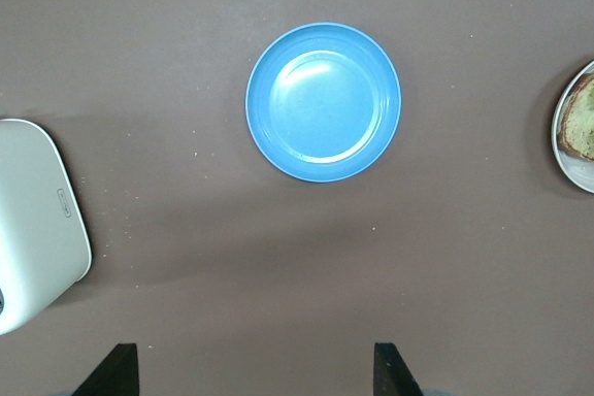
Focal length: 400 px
Distance between end-effector fingertips and the white toaster?
Answer:
That's about 35.7 centimetres.
Compute the distance from the fingertips to the blue plate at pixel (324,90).
Answer:
That's about 41.2 centimetres.
